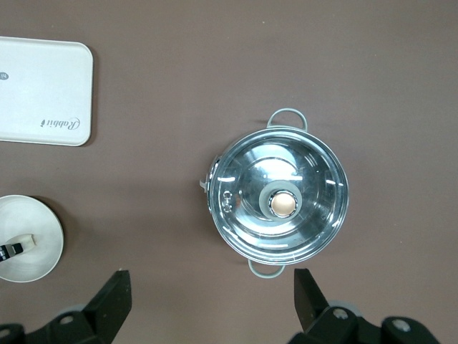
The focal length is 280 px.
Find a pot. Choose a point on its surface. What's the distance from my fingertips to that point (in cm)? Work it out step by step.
Where the fingertips would meet: at (212, 274), depth: about 16.4 cm
Pot: at (278, 200), depth: about 42.7 cm
Ahead = object depth - fingertip depth = 42.7 - 16.4 = 26.3 cm
Right of the fingertips: about 8.5 cm
Down from the fingertips: about -1.8 cm
Straight-line distance = sqrt(ahead^2 + right^2 + down^2) = sqrt(26.3^2 + 8.5^2 + (-1.8)^2) = 27.7 cm
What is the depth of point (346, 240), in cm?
62.0
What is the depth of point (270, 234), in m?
0.56
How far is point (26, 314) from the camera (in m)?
0.65
